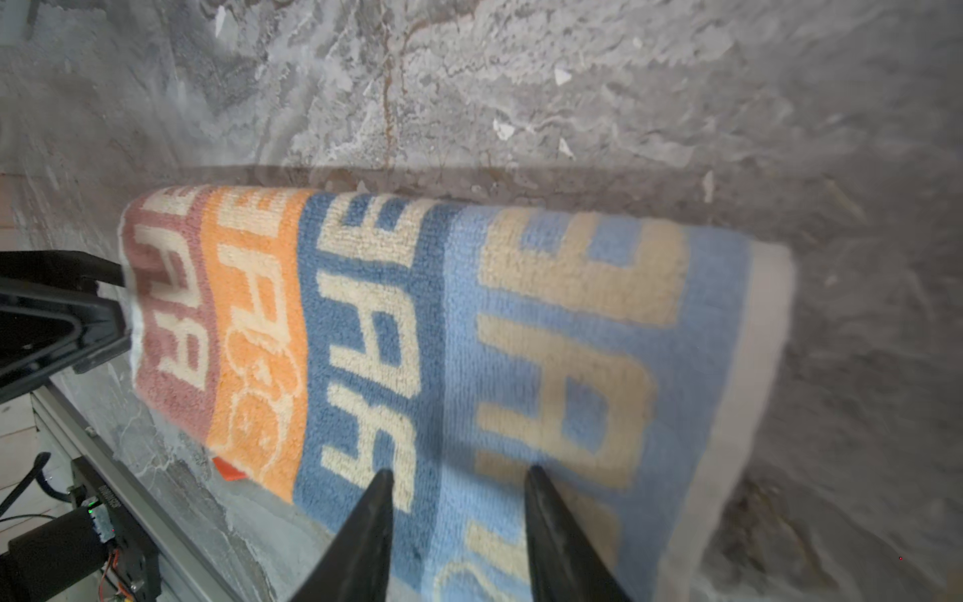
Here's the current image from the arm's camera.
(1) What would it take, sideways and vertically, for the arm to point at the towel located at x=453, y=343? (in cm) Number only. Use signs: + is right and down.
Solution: [-0.1, -3.4]
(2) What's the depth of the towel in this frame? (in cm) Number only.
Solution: 9.4
